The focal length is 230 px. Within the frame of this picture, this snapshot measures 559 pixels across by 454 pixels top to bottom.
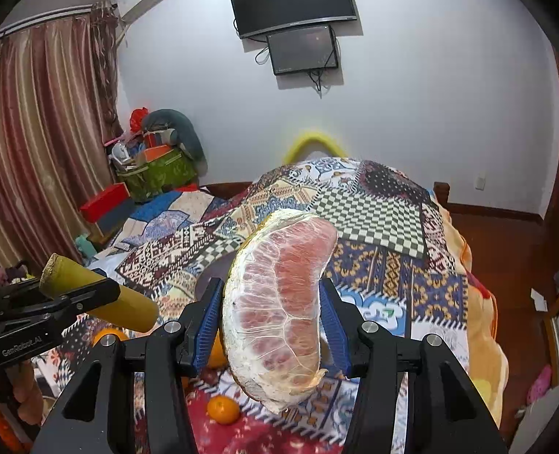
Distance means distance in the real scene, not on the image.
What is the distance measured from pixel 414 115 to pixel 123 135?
226.2cm

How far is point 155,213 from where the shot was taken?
38.24 inches

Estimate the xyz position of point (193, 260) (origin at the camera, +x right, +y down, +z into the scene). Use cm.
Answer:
(-16.5, 6.4, 41.2)

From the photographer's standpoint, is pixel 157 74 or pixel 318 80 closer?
pixel 318 80

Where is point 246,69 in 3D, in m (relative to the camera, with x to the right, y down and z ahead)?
(-0.205, -1.041, 1.213)

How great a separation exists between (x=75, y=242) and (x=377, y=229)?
1958 mm

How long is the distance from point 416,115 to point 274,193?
3.787ft

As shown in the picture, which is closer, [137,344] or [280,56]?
[137,344]

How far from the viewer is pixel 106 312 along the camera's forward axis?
130mm

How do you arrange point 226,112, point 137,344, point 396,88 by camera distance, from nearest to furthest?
point 137,344 → point 396,88 → point 226,112

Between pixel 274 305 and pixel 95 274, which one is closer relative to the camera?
pixel 274 305

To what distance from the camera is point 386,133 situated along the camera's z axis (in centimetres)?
121.0

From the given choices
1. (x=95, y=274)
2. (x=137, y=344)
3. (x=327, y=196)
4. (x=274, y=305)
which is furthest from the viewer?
(x=327, y=196)

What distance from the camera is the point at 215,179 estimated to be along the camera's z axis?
180.9cm

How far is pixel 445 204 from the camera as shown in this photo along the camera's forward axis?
71.5 centimetres

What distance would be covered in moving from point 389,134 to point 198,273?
1.349 metres

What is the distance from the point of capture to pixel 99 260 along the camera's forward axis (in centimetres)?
70.8

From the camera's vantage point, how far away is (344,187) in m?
0.568

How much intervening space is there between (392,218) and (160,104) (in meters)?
1.925

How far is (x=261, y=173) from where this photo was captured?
1652 mm

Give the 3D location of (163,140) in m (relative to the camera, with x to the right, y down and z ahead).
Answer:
(-0.875, -0.666, 1.475)

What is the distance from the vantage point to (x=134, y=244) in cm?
74.8

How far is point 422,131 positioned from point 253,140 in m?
1.150
